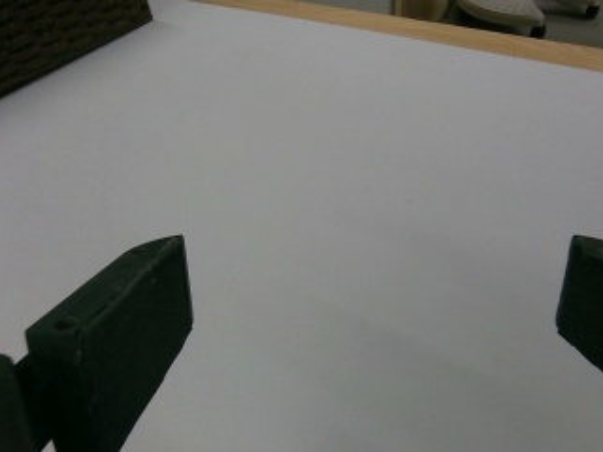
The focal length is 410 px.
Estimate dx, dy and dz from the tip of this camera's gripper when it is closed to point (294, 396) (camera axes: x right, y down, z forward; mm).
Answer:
(-21, 70, 73)

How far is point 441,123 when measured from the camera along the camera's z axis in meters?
0.308

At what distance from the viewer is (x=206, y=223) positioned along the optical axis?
0.876 feet

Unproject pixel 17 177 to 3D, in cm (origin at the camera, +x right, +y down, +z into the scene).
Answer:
(-21.3, -3.6, 32.7)

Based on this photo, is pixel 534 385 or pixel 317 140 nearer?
pixel 534 385

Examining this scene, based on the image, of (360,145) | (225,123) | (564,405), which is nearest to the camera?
(564,405)

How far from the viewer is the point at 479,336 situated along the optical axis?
0.190m

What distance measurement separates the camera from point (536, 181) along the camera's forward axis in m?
0.253

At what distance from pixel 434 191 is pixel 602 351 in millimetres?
190

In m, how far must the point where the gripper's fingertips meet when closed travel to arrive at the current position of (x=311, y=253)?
0.128

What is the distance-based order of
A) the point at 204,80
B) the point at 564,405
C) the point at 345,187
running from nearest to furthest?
the point at 564,405 → the point at 345,187 → the point at 204,80

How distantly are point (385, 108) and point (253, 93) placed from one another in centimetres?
12.1

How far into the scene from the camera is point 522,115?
30.2cm

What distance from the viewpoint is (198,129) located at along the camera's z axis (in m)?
0.343

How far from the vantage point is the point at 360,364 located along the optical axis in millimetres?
189

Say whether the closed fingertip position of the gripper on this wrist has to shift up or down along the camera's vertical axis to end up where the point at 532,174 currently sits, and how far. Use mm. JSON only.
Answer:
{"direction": "up", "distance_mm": 41}

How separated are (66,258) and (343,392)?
188mm

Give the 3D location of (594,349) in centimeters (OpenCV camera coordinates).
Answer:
(6.0, 2.5, 7.9)

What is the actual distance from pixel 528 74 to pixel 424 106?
0.106 m

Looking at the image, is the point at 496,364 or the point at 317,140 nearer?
the point at 496,364

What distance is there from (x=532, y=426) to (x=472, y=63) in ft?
1.039

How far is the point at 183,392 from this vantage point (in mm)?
193

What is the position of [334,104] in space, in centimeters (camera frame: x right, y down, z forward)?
(2.8, -10.2, 34.4)

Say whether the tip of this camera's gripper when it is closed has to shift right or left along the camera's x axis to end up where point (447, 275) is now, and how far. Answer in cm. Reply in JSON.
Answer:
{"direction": "right", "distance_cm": 6.0}

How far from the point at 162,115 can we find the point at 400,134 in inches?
8.01

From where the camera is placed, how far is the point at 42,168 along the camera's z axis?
1.089 ft
